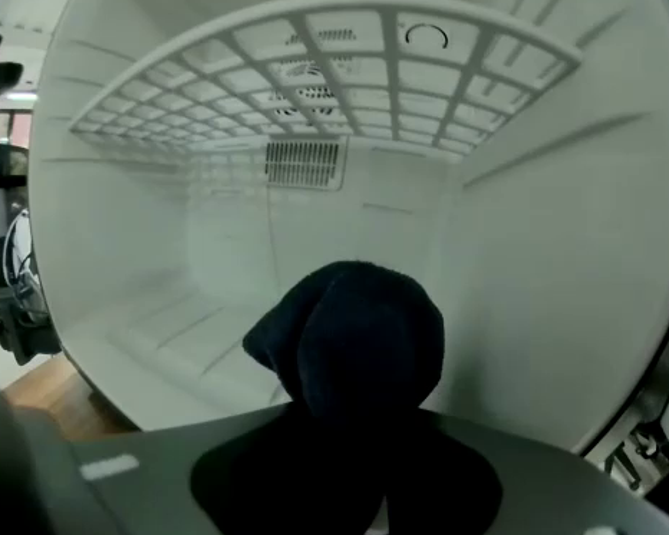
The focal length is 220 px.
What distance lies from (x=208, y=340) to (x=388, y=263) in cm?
20.3

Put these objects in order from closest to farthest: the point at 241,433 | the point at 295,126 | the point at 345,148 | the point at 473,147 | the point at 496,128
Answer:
1. the point at 241,433
2. the point at 496,128
3. the point at 473,147
4. the point at 295,126
5. the point at 345,148

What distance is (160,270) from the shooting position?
0.261 m

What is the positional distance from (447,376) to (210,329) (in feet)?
0.734

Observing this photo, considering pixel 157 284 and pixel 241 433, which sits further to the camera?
pixel 157 284

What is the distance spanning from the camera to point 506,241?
9.0 cm

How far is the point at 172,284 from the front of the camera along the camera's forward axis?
27.9 cm

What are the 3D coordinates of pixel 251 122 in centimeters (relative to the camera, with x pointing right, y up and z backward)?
(-7.9, 13.9, -18.6)

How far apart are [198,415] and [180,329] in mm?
116

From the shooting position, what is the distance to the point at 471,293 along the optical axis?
4.66 inches

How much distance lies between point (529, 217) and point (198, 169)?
362 millimetres

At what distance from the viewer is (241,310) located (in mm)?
251

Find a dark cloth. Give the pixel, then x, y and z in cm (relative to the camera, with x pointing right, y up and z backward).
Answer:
[352,343], at (0.6, -2.8, -7.6)

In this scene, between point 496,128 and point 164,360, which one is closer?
point 496,128

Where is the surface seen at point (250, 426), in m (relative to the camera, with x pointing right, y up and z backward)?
(-0.032, -0.056, -0.063)

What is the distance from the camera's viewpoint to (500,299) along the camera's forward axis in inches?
3.37

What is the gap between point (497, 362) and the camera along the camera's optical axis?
7.4 cm

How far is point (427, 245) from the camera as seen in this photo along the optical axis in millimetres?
222
